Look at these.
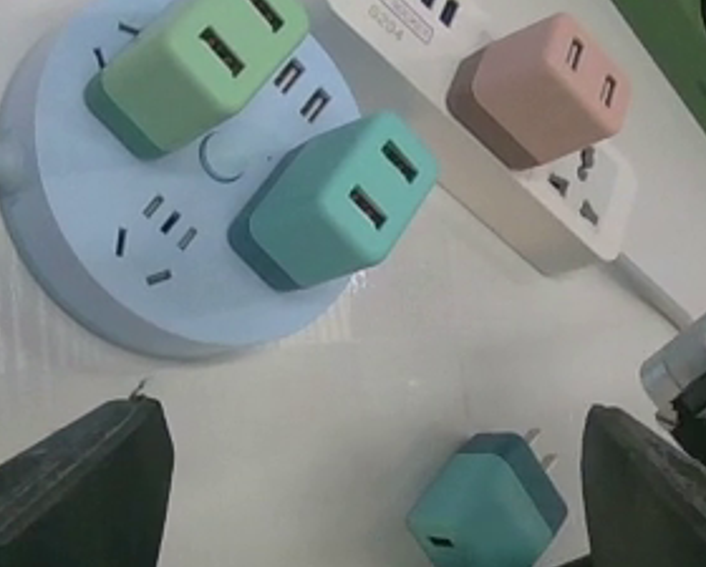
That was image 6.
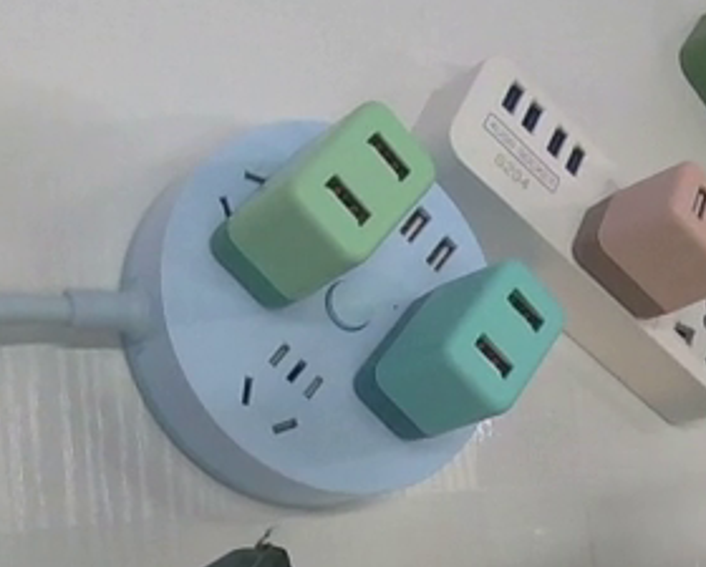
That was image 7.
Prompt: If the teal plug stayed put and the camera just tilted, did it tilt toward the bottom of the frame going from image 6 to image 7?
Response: No

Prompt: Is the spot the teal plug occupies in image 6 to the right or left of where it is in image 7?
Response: Left

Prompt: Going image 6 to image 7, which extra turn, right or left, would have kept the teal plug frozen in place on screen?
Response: Right

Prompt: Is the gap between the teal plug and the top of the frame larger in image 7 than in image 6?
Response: Yes

